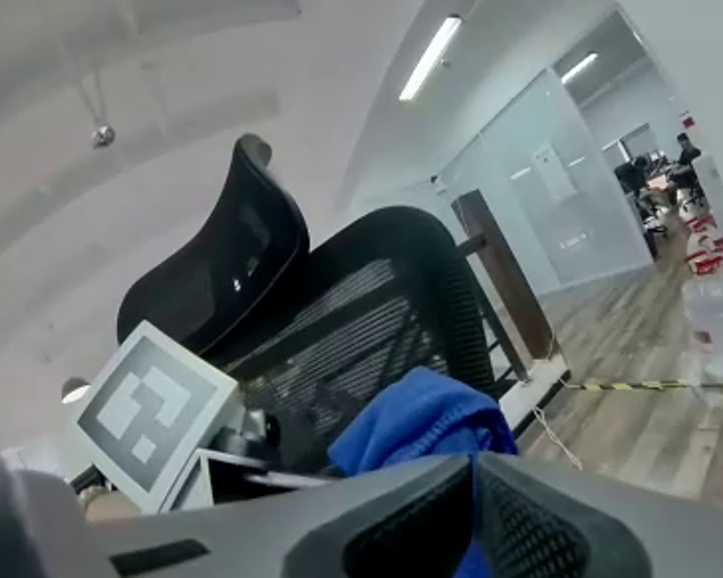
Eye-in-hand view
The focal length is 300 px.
From the viewpoint of this shot, is the spot at 384,92 under 10 ft away?
=> yes
In three-dimensional space, how far apart are the spot at 451,50 and the spot at 712,322? Roughly is fine.
=> about 11 ft
The spot at 712,322 and the spot at 684,183: which of them is farther from the lens?
=> the spot at 684,183
I'd like the distance from the camera to the spot at 271,64. Roughly is fine.
=> about 9 ft
does the spot at 632,503 exceed 0.068 ft in distance from the camera
=> yes
